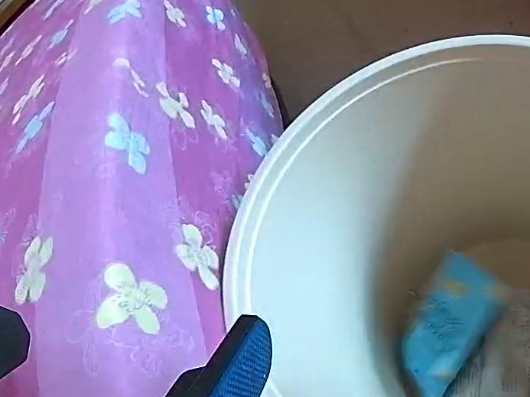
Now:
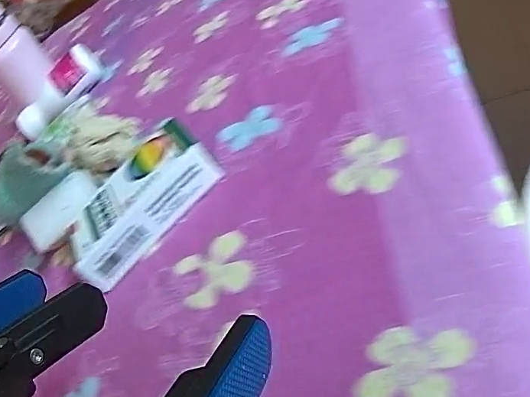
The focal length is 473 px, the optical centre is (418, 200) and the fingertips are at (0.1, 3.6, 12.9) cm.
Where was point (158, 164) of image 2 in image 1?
out of view
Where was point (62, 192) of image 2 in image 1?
out of view
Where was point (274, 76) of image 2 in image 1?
[5, 181]
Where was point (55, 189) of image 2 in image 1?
out of view
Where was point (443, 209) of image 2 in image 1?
[66, 316]
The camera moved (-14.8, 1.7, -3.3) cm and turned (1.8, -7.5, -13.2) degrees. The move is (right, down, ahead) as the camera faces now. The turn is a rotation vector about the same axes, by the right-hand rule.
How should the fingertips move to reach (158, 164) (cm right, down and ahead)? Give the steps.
Match in image 1: out of view, so can't triangulate
Estimated depth ~ 24.0 cm
Right of the camera ~ -14.8 cm
Down from the camera ~ -2.0 cm
From the fingertips = (right, down, depth) - fingertips = (-14.8, -2.0, 24.0) - (0.1, 3.6, 12.9) = (-14.9, -5.6, 11.1) cm
If I closed now, would that point be between the fingertips? no
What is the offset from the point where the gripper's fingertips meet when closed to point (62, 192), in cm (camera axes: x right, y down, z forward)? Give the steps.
Match in image 1: out of view, so can't triangulate
Estimated depth ~ 24.3 cm
Right of the camera ~ -23.1 cm
Down from the camera ~ -0.5 cm
From the fingertips = (right, down, depth) - fingertips = (-23.1, -0.5, 24.3) - (0.1, 3.6, 12.9) = (-23.2, -4.1, 11.4) cm
If I closed now, would that point be between the fingertips? no
